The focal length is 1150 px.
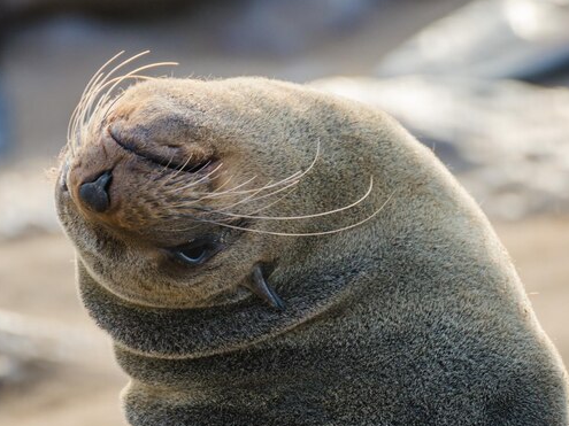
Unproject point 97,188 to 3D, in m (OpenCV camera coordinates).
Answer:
(-0.43, -0.06, 2.64)

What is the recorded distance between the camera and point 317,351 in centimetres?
286

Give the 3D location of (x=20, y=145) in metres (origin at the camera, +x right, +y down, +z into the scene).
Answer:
(-3.42, -0.88, 14.92)

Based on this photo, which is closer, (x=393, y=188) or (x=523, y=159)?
(x=393, y=188)

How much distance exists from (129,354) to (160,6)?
1586 centimetres

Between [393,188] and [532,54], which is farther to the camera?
[532,54]

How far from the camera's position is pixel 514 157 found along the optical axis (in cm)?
1063

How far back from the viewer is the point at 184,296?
2.78 metres

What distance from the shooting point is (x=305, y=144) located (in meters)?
2.87

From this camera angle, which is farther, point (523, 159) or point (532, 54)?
point (532, 54)

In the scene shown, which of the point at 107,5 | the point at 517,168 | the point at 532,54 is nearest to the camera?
the point at 517,168

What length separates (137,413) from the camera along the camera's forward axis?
10.0ft

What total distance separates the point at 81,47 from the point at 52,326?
386 inches

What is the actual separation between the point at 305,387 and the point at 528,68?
36.3 ft

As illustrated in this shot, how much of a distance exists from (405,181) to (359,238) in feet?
0.70

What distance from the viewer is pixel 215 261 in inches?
108

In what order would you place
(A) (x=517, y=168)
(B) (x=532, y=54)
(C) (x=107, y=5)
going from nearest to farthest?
(A) (x=517, y=168) < (B) (x=532, y=54) < (C) (x=107, y=5)

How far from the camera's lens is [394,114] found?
35.6ft

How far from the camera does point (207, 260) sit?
8.94 feet

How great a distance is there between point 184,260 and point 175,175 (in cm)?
21

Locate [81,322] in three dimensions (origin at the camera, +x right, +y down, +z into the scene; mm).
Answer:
(-1504, 808, 8519)

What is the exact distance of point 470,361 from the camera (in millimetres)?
2823

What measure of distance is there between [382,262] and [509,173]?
778 centimetres
